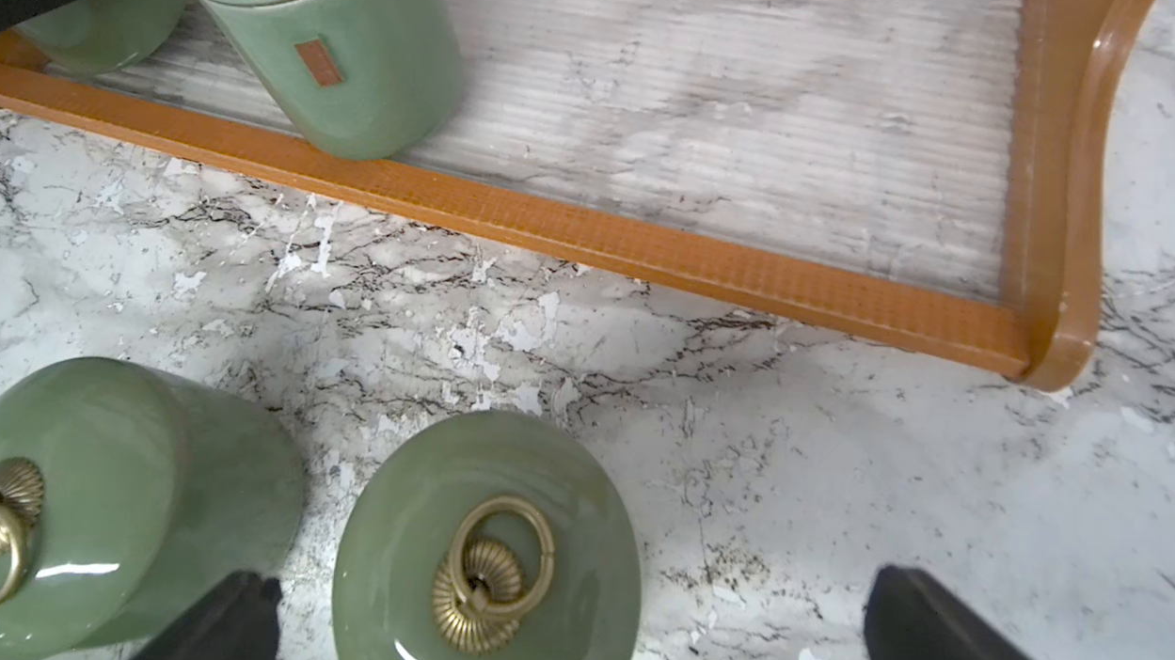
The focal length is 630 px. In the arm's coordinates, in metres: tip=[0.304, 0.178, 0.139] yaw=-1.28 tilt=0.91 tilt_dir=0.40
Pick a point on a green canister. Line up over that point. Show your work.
Green canister: at (489, 603)
Going straight down, the gripper lands at: (589, 599)
Gap right in the image ≈ -0.020 m
Gap up in the image ≈ 0.000 m
Image right, in the arm's axes = (cos(yaw), sin(yaw)) = (cos(-1.28), sin(-1.28)) = (0.287, -0.958)
Image up, in the arm's axes = (-sin(yaw), cos(yaw)) = (0.958, 0.287)
Move = gap right × image right + gap up × image up = -0.020 × (0.287, -0.958) + 0.000 × (0.958, 0.287) = (-0.006, 0.019) m
Target = tip + move = (0.304, 0.178) + (-0.006, 0.019) = (0.298, 0.197) m
Distance to move = √((-0.006)² + 0.019²) = 0.01992 m
Lined up before the move (within 0.02 m)? 0.01992 < 0.02, so yes
